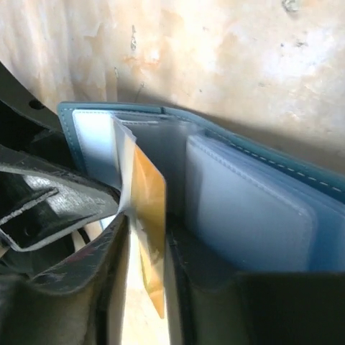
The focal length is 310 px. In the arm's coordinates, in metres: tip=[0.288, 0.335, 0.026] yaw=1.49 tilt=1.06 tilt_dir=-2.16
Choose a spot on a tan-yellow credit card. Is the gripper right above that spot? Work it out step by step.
Tan-yellow credit card: at (149, 205)
Going straight down, the gripper lands at: (147, 217)
Offset right in the picture ≈ 0.019 m
Offset up in the picture ≈ 0.020 m
Picture right, in the arm's axes = (cos(yaw), sin(yaw)) = (cos(1.49), sin(1.49)) = (0.081, 0.997)
Picture up, in the arm's axes = (-sin(yaw), cos(yaw)) = (-0.997, 0.081)
Move = offset right * picture right + offset up * picture up = 0.019 * (0.081, 0.997) + 0.020 * (-0.997, 0.081) = (-0.018, 0.021) m
New position = tip + move = (0.288, 0.335) + (-0.018, 0.021) = (0.270, 0.356) m
Length of the move = sqrt((-0.018)^2 + 0.021^2) = 0.028 m
Lined up (within 0.02 m)? 0.028 >= 0.02, so no
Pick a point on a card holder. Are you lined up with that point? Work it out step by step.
Card holder: at (296, 215)
Going straight down, the gripper lands at: (147, 217)
Offset right in the picture ≈ 0.076 m
Offset up in the picture ≈ 0.043 m
Picture right, in the arm's axes = (cos(yaw), sin(yaw)) = (cos(1.49), sin(1.49)) = (0.081, 0.997)
Picture up, in the arm's axes = (-sin(yaw), cos(yaw)) = (-0.997, 0.081)
Move = offset right * picture right + offset up * picture up = 0.076 * (0.081, 0.997) + 0.043 * (-0.997, 0.081) = (-0.037, 0.079) m
New position = tip + move = (0.288, 0.335) + (-0.037, 0.079) = (0.251, 0.414) m
Length of the move = sqrt((-0.037)^2 + 0.079^2) = 0.087 m
Lined up (within 0.02 m)? 0.087 >= 0.02, so no
